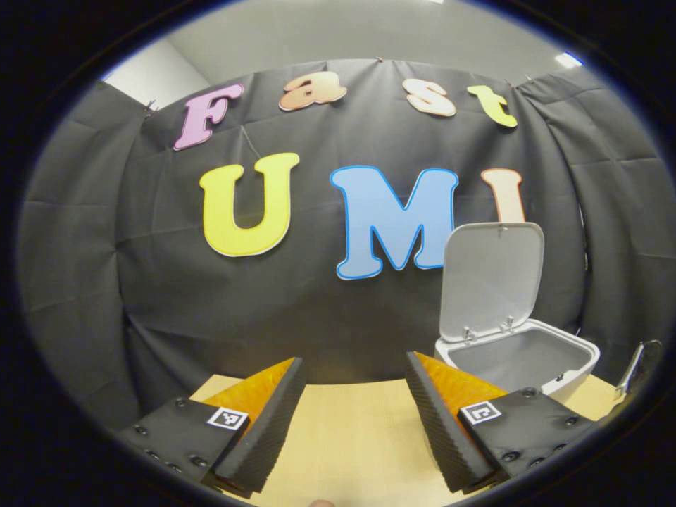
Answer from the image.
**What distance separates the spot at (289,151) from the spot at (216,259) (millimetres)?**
443 millimetres

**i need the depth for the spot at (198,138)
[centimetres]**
65.8 centimetres

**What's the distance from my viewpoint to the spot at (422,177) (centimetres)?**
61.5 centimetres

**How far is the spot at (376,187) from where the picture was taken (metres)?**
0.617 metres

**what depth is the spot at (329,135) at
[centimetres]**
63.7 centimetres

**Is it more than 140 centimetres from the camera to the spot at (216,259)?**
No

